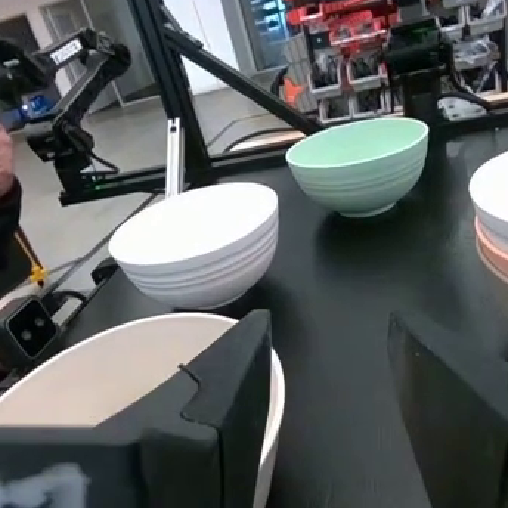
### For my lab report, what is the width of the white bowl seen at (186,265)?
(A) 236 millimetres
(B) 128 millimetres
B

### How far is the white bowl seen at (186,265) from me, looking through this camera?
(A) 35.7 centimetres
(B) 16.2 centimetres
A

